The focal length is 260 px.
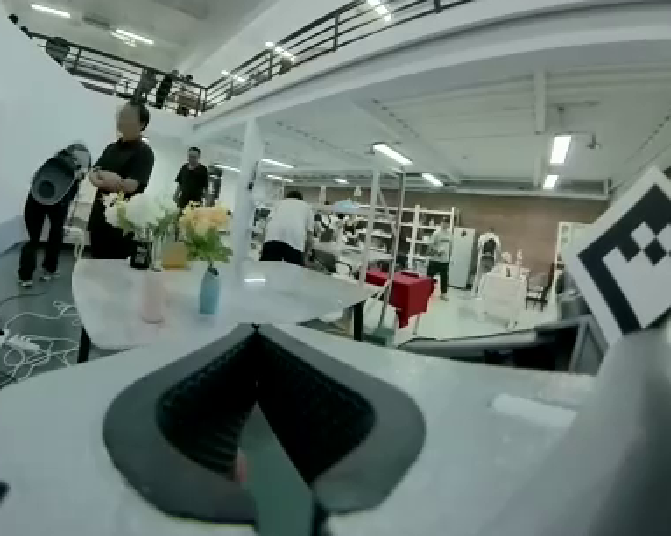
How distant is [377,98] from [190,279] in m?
3.321

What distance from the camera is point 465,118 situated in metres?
3.304

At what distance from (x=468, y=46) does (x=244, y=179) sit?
3142mm

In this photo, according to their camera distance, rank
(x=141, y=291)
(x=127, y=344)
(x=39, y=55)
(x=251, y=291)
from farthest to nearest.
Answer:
(x=39, y=55) > (x=251, y=291) > (x=141, y=291) > (x=127, y=344)

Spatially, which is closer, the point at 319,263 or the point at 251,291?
the point at 251,291

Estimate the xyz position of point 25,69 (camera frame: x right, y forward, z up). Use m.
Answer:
(-3.735, 1.146, 2.268)

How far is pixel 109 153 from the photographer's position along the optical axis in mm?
1157

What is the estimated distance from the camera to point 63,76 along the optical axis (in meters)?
1.645

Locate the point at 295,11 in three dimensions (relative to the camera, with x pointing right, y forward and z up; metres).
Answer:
(-0.412, 3.368, 4.589)

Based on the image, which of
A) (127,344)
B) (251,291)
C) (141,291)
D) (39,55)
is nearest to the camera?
(127,344)

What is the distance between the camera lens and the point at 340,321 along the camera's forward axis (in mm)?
3038

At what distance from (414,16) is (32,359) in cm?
417.6

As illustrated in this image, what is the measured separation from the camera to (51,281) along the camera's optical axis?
166.9cm

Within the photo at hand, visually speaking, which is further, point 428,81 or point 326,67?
point 326,67

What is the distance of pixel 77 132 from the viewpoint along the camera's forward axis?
2.085 metres

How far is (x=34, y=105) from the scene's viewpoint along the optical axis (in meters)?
1.451

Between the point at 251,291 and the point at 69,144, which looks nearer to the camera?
the point at 251,291

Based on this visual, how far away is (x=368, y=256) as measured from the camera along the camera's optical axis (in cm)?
250.1

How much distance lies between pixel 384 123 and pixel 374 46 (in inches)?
57.03

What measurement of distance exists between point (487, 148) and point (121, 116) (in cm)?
527.4

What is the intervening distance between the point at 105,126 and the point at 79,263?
346.1 cm

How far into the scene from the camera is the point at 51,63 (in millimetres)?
1422

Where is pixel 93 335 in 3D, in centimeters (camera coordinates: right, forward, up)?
(-45.8, 39.8, -17.0)
